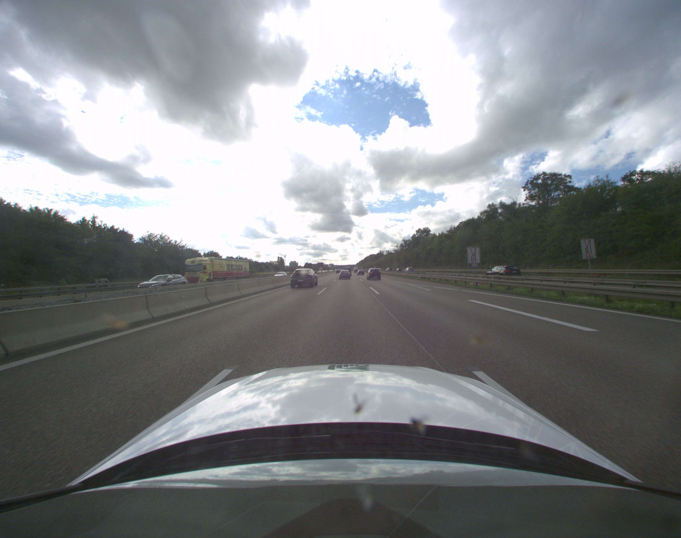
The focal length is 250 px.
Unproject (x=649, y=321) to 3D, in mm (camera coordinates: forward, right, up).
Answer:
(6842, 8170, -1440)

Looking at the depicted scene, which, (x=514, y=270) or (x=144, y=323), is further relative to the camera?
(x=514, y=270)

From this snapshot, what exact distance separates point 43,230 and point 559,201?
78.1m

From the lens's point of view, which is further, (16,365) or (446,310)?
(446,310)

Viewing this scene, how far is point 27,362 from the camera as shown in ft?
14.3

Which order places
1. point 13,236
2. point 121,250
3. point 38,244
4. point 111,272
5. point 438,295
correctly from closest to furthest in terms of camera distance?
point 438,295 → point 13,236 → point 38,244 → point 111,272 → point 121,250

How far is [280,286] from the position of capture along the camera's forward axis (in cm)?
2323

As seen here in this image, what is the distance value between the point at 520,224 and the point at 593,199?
11.5 metres

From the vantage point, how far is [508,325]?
21.8 feet

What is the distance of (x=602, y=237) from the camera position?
26.6 m

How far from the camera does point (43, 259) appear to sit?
4228 centimetres

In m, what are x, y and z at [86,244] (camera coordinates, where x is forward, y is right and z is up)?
(48.74, -49.44, 4.36)

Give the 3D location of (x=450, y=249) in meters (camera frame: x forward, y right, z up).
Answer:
(70.48, 29.27, 4.87)

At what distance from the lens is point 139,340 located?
5.67 meters

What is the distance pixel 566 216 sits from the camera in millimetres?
32552

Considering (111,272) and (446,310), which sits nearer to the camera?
(446,310)

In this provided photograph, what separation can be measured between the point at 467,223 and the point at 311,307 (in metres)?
68.4

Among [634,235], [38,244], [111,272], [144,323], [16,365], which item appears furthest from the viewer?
[111,272]

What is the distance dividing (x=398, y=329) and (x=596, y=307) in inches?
338

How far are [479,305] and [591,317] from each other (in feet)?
10.7

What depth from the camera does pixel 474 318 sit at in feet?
24.7

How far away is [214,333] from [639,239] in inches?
1358

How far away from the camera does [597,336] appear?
5.44m
